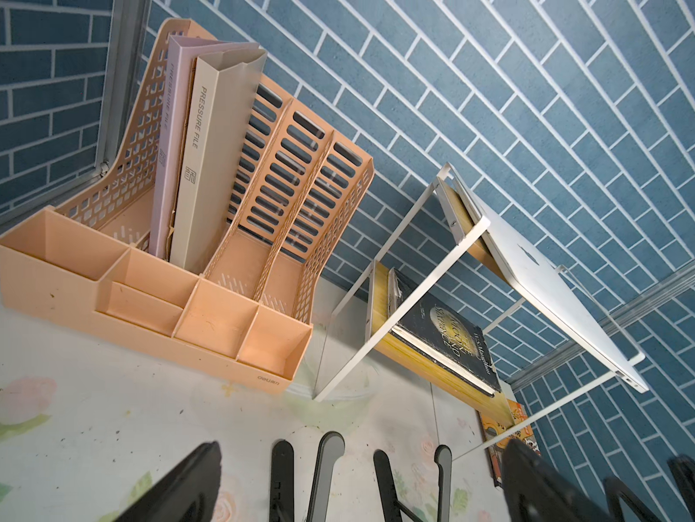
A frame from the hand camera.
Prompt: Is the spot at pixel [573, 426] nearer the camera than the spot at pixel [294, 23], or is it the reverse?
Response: spot at pixel [294, 23]

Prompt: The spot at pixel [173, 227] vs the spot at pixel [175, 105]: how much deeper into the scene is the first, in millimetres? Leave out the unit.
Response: 74

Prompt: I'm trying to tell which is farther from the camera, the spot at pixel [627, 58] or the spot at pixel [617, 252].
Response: spot at pixel [617, 252]

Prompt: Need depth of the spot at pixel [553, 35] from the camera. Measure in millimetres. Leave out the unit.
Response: 468

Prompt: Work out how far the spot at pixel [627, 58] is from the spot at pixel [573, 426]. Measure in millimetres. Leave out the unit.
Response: 786

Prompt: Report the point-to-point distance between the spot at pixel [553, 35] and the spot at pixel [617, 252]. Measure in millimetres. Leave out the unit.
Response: 495

